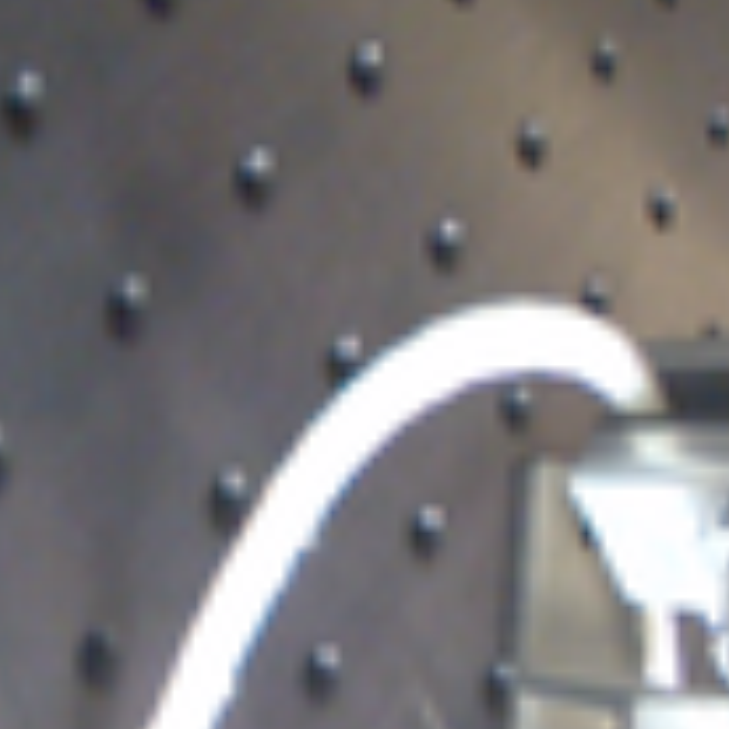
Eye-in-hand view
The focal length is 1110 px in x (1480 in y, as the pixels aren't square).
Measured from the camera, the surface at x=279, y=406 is 16 cm away.
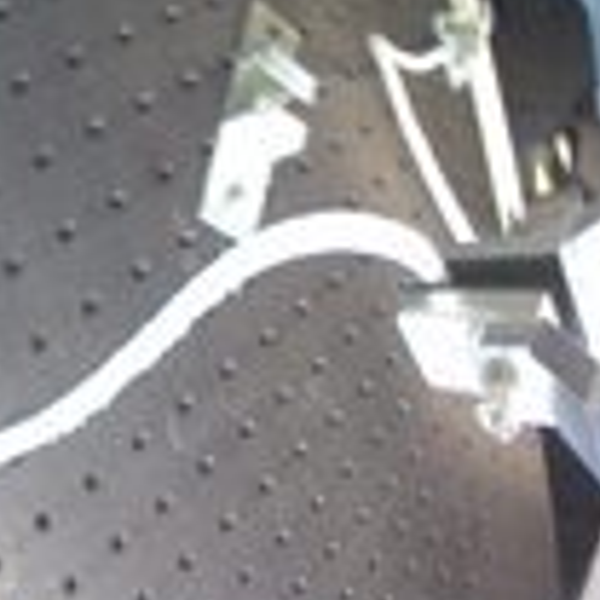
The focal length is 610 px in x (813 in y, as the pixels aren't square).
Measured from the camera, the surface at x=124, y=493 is 25 cm away.
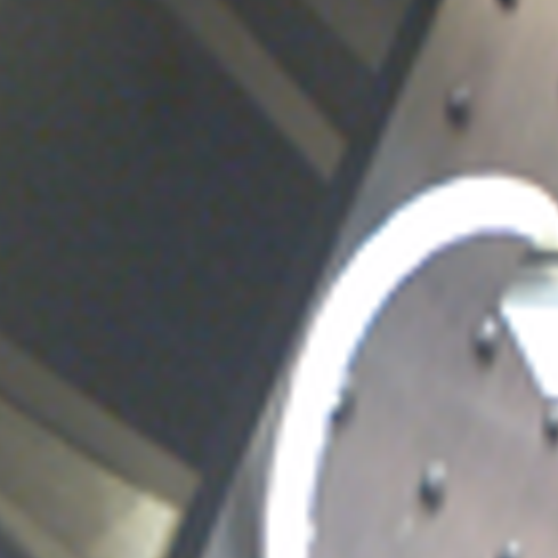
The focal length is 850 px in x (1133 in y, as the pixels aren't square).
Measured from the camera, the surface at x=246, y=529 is 14 cm away.
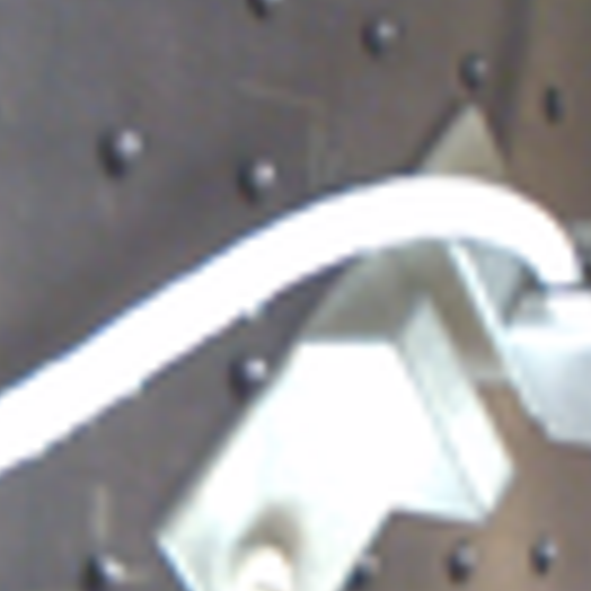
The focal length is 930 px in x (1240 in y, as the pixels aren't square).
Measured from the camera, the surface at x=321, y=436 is 16 cm away.
